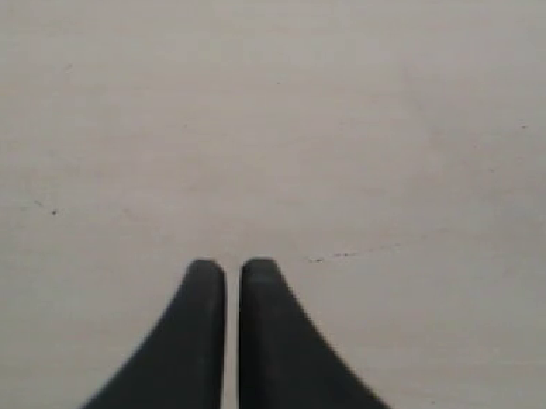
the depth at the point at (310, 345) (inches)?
3.5 in
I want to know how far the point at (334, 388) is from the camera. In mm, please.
80 mm
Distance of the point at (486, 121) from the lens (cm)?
43.1 cm
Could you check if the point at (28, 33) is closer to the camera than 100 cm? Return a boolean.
True
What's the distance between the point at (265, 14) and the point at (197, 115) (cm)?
14.7 cm
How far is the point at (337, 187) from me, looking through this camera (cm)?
38.1 cm
